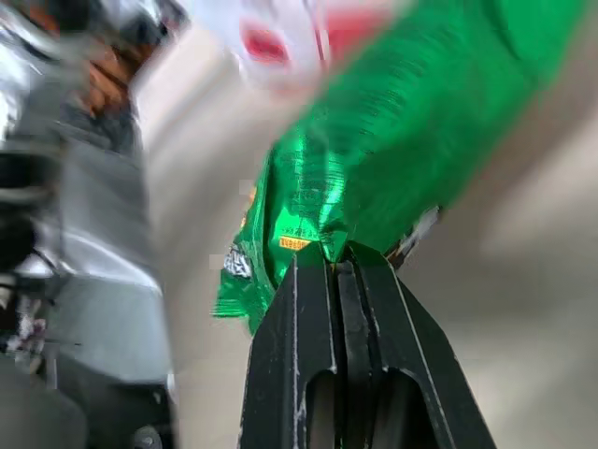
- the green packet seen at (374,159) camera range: 106 millimetres
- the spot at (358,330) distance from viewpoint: 63 millimetres
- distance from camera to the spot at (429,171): 115 millimetres
